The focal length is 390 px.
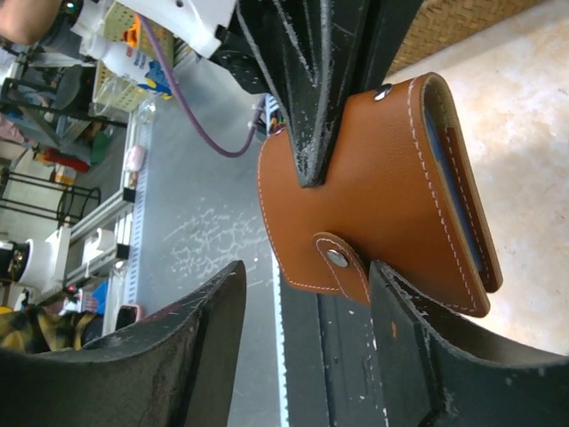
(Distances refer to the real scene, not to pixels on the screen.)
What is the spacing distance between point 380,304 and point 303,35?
3.65 inches

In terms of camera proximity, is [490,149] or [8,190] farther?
[8,190]

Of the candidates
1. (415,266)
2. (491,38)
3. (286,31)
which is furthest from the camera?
(491,38)

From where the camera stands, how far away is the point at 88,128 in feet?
11.48

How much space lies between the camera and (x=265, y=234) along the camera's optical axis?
0.49m

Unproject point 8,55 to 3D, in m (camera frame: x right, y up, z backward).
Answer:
(-1.709, 0.981, -2.531)

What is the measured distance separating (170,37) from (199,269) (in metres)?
0.56

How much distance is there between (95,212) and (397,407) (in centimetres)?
90.2

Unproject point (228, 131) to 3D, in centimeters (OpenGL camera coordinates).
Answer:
(-8.7, 13.1, -62.3)

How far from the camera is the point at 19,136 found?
322.3 centimetres

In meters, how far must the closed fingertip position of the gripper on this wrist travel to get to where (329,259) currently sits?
0.01

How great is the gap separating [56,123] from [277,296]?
3605mm

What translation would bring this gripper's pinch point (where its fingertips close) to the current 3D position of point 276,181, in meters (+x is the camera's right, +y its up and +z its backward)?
(-0.012, 0.035, -0.018)

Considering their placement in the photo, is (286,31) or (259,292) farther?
(259,292)

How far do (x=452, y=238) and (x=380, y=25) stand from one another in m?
0.07

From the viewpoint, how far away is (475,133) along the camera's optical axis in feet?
1.09

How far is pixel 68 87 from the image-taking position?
248.4 centimetres

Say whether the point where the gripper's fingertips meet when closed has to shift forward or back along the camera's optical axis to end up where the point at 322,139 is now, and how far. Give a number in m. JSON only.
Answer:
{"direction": "back", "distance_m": 0.020}

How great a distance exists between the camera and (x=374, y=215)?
0.13 metres

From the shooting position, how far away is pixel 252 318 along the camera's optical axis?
18.58 inches

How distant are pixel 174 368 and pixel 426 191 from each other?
7.7cm

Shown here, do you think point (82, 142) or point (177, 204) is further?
point (82, 142)

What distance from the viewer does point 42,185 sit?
3.44 metres

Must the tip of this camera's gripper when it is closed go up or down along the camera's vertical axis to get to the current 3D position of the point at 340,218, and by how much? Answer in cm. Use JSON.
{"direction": "up", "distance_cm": 2.0}

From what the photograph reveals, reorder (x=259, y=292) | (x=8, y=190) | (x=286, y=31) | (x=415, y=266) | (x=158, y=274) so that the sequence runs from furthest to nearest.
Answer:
(x=8, y=190) → (x=158, y=274) → (x=259, y=292) → (x=286, y=31) → (x=415, y=266)

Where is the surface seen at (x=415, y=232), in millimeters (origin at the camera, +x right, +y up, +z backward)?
(41, -6, -116)

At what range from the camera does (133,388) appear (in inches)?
2.19
